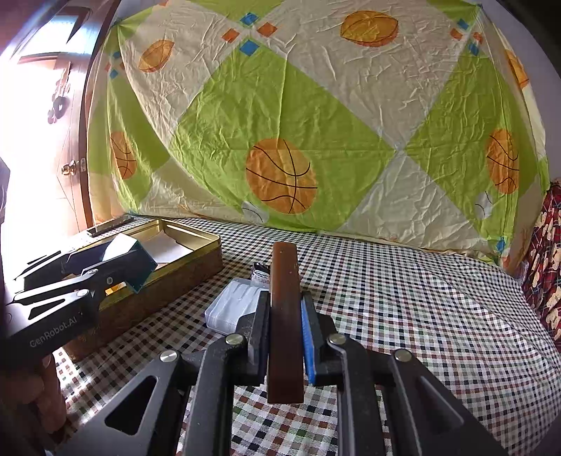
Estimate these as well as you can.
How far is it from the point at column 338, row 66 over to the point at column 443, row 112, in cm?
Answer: Estimated: 24.0 centimeters.
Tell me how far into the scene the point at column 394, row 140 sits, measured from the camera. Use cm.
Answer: 35.2 centimeters, roughly.
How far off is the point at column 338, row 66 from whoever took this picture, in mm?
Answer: Looks like 318 millimeters.
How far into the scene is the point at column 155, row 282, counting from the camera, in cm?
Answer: Around 22.2 centimeters.
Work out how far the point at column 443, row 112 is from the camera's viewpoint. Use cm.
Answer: It's 29.6 centimeters away.
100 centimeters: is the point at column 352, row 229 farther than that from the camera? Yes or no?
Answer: No
